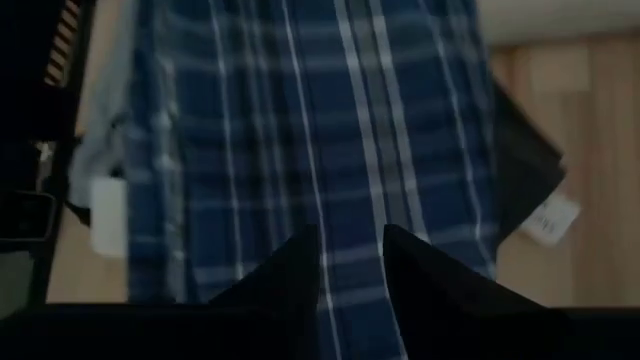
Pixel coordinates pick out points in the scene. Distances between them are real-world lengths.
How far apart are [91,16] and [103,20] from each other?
0.59 inches

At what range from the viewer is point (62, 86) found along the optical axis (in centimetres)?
33.2

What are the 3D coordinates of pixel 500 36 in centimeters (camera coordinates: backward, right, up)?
(-25.4, 14.1, 11.3)

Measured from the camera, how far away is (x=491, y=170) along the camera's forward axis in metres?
0.160

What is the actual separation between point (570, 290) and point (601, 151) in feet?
0.347

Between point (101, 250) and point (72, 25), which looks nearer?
point (101, 250)

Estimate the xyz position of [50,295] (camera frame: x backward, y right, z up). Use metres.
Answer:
(-0.301, -0.251, -0.106)

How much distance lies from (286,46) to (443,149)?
94 millimetres

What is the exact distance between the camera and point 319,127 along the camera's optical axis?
0.525 ft

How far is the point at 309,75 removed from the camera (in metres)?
0.164

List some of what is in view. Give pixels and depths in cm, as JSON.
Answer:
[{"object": "plaid", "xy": [330, 130], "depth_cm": 16.0}]

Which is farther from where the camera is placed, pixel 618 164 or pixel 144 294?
pixel 618 164

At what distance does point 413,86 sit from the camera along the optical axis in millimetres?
165

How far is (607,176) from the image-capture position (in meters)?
0.238

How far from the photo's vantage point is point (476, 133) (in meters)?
0.162

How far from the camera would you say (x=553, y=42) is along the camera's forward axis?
0.856ft

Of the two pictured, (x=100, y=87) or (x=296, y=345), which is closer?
(x=296, y=345)

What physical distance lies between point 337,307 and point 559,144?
0.719 ft
